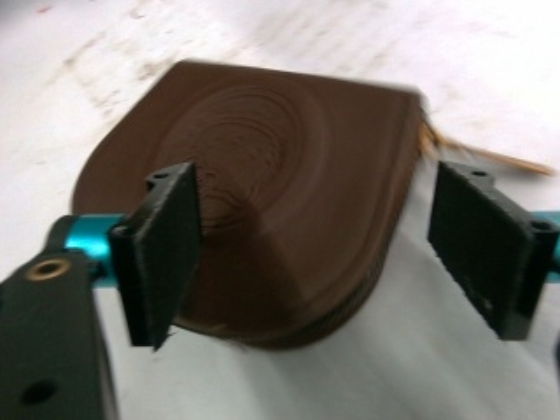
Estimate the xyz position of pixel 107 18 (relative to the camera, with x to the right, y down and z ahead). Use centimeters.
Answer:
(-11.1, -12.4, 24.5)

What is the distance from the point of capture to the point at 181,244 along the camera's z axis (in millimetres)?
83

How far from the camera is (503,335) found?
0.074 meters

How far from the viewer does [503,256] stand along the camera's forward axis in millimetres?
70

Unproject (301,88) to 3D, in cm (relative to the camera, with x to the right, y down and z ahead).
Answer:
(0.6, -3.3, 10.4)

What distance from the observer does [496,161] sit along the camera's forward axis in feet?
0.367

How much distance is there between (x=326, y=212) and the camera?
0.085 metres

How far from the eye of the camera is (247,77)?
0.372 feet

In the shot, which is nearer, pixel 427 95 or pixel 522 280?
pixel 522 280

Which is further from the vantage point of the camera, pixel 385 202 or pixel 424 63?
pixel 424 63

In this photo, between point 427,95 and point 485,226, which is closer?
point 485,226

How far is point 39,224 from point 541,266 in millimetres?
188

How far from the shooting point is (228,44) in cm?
18.6

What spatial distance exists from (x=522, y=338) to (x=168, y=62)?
0.192m

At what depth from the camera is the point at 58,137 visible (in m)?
0.200

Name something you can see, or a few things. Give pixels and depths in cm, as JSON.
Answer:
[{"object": "white mat", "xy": [527, 79], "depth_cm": 12.1}]

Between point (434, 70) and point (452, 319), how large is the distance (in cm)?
8.8

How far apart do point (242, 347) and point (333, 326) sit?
28 mm
